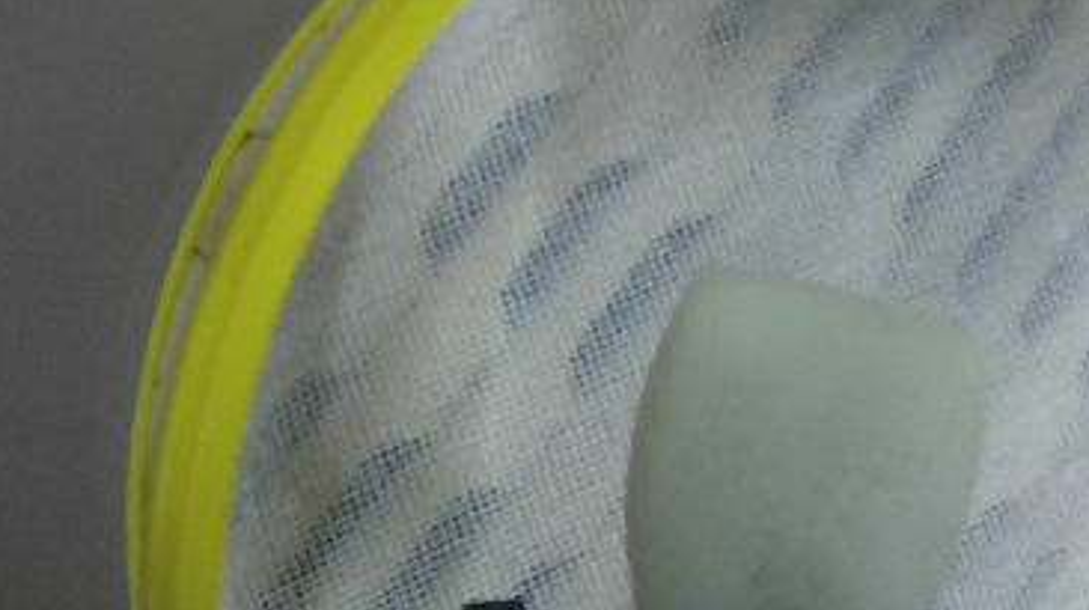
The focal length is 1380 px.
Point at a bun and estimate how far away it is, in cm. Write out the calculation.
Position in the image: (804, 483)
Opposite edges: (627, 534), (936, 607)
Apparent size = √((936 - 627)² + (607 - 534)²) = 318 px
True size ≈ 3.5 cm
Distance = focal length × true size / apparent size = 1380 × 3.5 / 318 = 15.2 cm
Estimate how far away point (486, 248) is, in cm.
19.9
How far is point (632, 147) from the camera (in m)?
0.207
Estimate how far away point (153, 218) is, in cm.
20.3
